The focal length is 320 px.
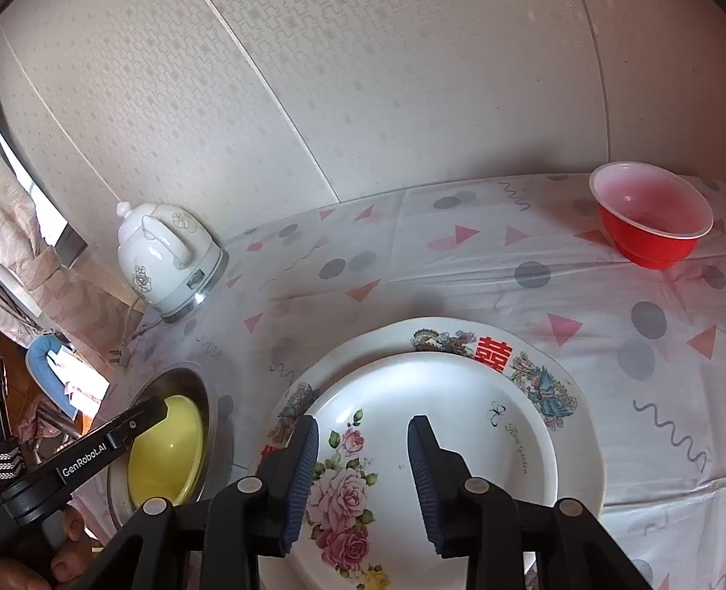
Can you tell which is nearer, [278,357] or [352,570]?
[352,570]

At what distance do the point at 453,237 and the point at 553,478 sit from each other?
23.8cm

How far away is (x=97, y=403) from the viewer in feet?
2.588

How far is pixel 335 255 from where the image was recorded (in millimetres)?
362

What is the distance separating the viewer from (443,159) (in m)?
0.383

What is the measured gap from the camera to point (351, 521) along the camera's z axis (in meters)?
0.150

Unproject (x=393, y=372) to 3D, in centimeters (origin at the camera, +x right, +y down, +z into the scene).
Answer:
(1.9, 4.6, 19.0)

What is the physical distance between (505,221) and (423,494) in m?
0.276

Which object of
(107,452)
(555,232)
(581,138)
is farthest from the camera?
(581,138)

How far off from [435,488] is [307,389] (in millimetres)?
145

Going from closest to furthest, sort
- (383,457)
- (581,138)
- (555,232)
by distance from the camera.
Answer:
(383,457), (555,232), (581,138)

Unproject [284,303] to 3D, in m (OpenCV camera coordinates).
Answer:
(-0.084, 0.008, 0.342)

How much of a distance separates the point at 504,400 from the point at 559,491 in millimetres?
57

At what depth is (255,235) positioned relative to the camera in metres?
0.500

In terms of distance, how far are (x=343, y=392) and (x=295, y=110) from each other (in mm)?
352

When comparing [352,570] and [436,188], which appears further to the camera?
[436,188]

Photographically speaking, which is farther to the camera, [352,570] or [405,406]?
[405,406]

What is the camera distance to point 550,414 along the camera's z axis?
13.3cm

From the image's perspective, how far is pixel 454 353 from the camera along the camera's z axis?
0.183 metres

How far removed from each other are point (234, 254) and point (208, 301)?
97 mm

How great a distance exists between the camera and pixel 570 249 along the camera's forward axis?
23.5 cm

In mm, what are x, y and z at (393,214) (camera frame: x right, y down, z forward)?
(35, -96, 373)

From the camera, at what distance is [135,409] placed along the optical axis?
0.170 meters
